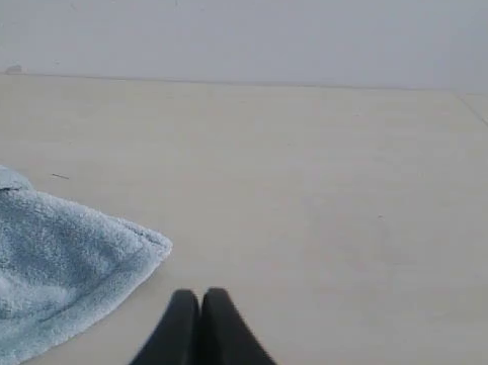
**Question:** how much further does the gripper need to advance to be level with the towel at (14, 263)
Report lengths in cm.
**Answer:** Approx. 19.2 cm.

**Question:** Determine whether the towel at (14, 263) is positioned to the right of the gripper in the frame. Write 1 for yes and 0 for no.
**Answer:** 0

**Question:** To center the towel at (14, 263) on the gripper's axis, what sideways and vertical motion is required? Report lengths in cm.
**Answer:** Left: 12.2 cm, then down: 8.6 cm.

